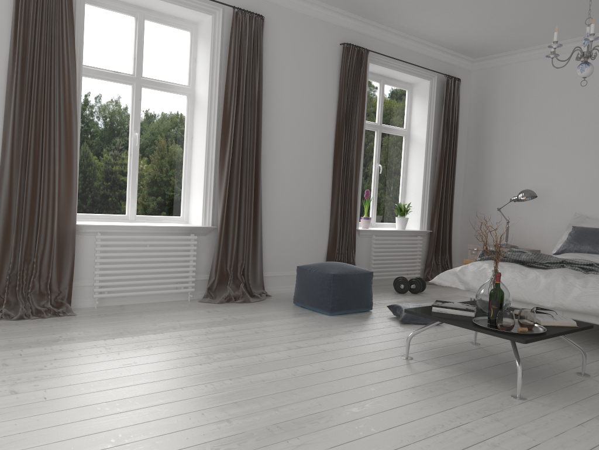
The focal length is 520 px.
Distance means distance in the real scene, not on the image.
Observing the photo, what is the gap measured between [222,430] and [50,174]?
2.63 metres

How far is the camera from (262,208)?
5.21 metres

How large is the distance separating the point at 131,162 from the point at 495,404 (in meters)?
3.59

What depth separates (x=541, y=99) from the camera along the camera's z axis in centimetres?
639

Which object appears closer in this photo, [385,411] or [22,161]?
[385,411]

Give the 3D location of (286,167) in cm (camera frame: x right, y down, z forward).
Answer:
(-14, -60, 536)

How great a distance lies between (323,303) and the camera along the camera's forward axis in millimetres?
4437

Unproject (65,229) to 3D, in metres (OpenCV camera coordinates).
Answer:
(-1.78, 0.03, 3.95)

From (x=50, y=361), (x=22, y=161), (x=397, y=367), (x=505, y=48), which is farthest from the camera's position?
(x=505, y=48)

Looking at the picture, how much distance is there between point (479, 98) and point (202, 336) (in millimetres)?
5326

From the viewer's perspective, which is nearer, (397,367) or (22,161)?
(397,367)

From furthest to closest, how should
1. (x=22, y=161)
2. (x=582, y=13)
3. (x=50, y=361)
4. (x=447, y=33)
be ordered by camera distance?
(x=447, y=33)
(x=582, y=13)
(x=22, y=161)
(x=50, y=361)

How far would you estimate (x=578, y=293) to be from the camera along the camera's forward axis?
3753 millimetres

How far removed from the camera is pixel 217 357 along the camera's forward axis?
310 cm

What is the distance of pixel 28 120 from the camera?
3.78 metres

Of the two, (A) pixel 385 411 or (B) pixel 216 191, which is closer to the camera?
(A) pixel 385 411

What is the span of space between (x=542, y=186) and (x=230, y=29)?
415 cm

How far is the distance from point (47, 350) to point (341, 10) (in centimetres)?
438

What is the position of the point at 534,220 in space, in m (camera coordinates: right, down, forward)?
(2.91, -0.06, 6.43)

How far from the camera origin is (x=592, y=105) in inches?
233

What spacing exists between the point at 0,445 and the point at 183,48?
3.94 meters

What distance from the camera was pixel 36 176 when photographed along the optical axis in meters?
3.81

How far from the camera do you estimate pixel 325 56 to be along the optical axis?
18.3 ft
